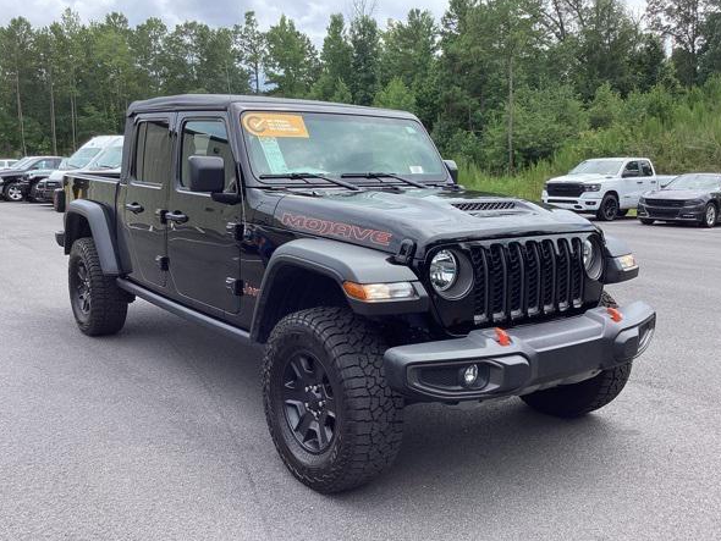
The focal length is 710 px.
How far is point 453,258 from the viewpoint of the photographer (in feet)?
10.7

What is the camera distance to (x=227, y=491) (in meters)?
3.41

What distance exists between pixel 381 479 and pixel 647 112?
35.1 metres

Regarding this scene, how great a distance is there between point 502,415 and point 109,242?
3506mm

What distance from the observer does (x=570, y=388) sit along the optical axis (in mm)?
4224

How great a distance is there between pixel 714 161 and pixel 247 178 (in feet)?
90.4

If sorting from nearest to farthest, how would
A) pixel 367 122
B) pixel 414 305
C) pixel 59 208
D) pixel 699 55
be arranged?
pixel 414 305
pixel 367 122
pixel 59 208
pixel 699 55

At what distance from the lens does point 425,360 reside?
295 cm

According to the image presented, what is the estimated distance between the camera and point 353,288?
3.09 metres

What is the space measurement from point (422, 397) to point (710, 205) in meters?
18.4

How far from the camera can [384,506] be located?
10.8 feet

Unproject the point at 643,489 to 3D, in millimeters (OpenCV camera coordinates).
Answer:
(1370, 1059, 3426)

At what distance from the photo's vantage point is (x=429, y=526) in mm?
3082

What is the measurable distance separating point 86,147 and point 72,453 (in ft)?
57.8

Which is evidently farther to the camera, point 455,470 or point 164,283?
point 164,283

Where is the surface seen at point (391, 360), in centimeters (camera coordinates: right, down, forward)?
(13, 38, 299)

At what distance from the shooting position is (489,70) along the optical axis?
45.8 metres

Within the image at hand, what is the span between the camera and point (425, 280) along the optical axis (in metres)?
3.19

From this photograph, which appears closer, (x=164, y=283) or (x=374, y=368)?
(x=374, y=368)

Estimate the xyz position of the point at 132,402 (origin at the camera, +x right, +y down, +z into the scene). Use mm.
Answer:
(-1507, 873, 4691)

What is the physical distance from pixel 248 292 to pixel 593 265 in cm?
194

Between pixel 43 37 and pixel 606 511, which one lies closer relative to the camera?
pixel 606 511

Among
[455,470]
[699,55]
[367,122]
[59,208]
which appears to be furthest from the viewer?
[699,55]
